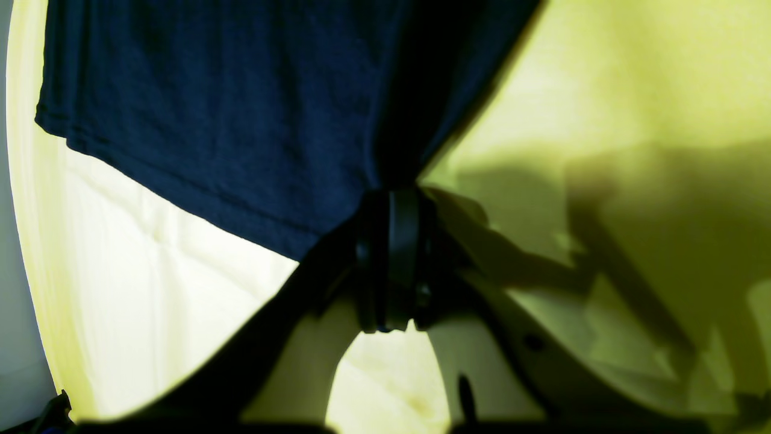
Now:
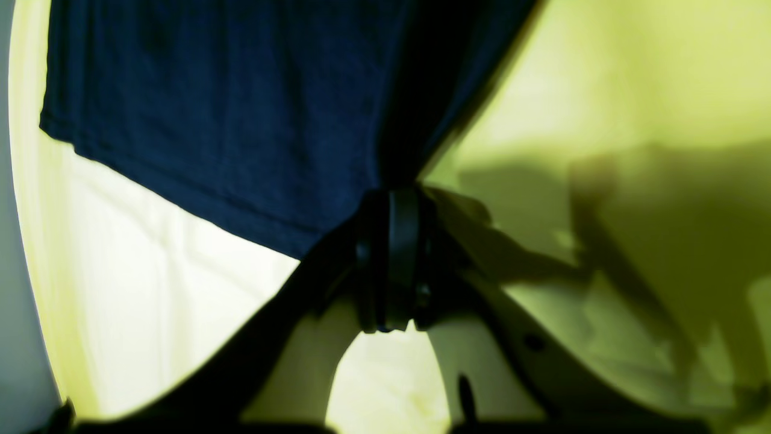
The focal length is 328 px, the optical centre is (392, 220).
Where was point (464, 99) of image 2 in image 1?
[470, 101]
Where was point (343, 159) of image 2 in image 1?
[345, 159]
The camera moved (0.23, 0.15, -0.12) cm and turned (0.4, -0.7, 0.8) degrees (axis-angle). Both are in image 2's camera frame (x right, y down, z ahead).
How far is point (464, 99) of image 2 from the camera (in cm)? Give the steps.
Same point in image 1: (470, 101)
Lens distortion: small
With the camera's turn undone = (470, 101) rotated by (-0.4, 0.7, -0.8) degrees = (472, 102)
Parallax in x = 472 - 464 = 8 px, too small to triangulate
Estimated depth ~ 10.6 cm
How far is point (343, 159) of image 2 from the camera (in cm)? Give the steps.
Same point in image 1: (345, 159)
Lens distortion: small
With the camera's turn undone = (345, 159) rotated by (-0.4, 0.7, -0.8) degrees = (348, 162)
Parallax in x = 348 - 343 = 5 px, too small to triangulate
Estimated depth ~ 13.7 cm
